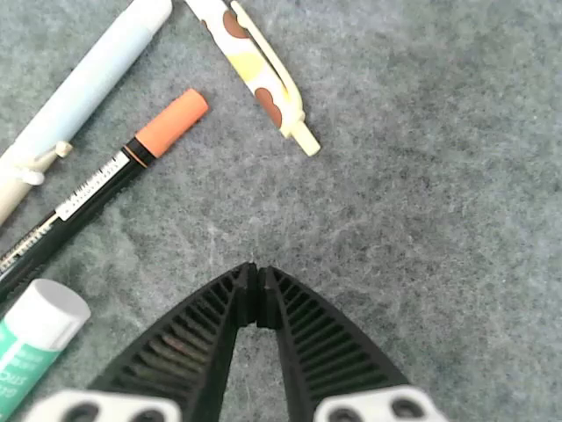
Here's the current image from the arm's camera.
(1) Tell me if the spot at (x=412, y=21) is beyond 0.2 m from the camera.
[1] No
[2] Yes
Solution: [1] No
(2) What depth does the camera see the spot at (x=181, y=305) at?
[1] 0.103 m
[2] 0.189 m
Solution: [1] 0.103 m
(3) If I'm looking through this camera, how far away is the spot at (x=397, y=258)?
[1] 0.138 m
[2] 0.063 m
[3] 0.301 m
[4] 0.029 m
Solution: [1] 0.138 m
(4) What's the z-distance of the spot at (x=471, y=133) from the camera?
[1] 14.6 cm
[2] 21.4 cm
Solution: [1] 14.6 cm
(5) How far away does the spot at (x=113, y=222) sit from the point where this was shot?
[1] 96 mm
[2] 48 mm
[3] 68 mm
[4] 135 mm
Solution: [4] 135 mm
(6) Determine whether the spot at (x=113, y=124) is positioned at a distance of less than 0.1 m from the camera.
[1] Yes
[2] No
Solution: [2] No
